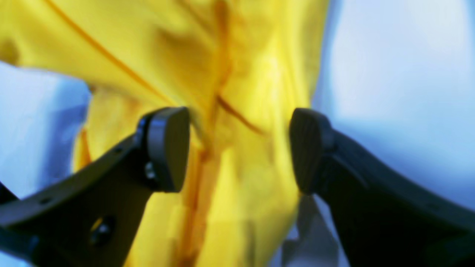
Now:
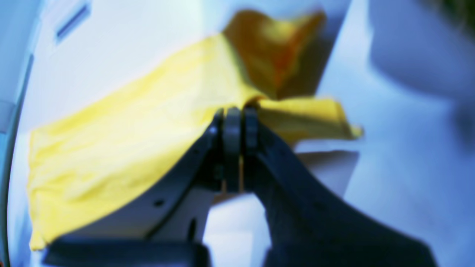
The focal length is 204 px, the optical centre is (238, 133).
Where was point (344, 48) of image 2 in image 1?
out of view
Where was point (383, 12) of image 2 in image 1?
out of view
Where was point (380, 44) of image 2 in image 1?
out of view
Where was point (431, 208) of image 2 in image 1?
out of view
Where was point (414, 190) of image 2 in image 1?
out of view
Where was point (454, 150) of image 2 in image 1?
out of view
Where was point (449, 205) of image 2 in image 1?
out of view
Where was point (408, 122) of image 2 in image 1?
out of view
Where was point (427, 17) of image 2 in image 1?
out of view
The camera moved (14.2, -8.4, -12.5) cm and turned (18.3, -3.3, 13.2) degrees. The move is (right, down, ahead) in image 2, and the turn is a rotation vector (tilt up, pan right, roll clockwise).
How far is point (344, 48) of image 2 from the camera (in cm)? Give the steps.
Match in image 1: out of view, so can't triangulate
Depth by eye ≈ 19.2 cm
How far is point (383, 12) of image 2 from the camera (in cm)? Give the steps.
Match in image 1: out of view, so can't triangulate
Depth by eye ≈ 18.1 cm
